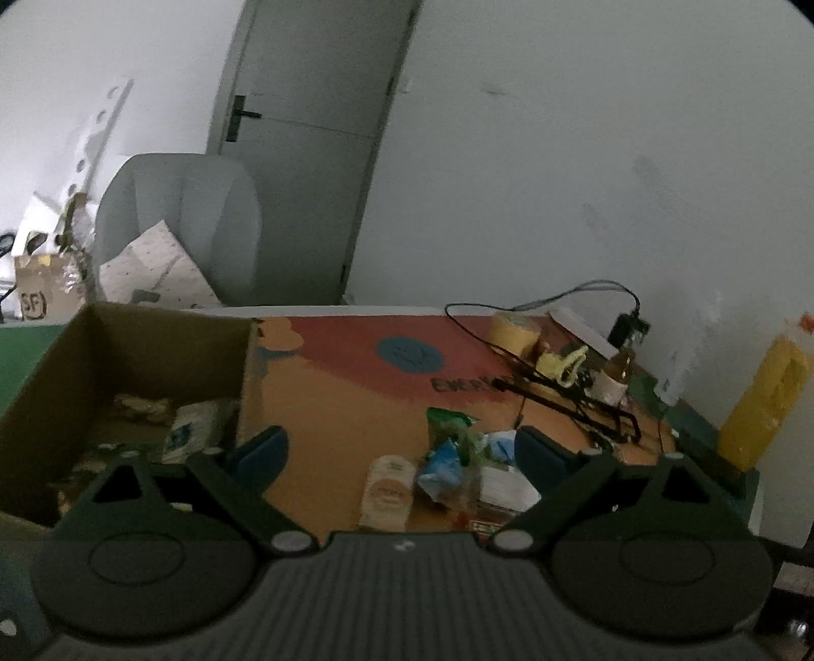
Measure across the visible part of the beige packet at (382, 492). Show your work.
Physical size ≈ 3.8 cm
Endpoints: (364, 489), (413, 497)
Size in pixels = √((413 − 364)² + (497 − 489)²) = 50 px
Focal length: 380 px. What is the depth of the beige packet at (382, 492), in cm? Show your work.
Distance = focal length × physical size / size in pixels = 380 × 3.8 / 50 = 28.9 cm
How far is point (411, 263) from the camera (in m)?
1.635
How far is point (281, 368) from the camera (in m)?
0.420
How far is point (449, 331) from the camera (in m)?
0.623
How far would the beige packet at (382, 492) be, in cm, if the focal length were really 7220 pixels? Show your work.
Distance = focal length × physical size / size in pixels = 7220 × 3.8 / 50 = 548.7 cm
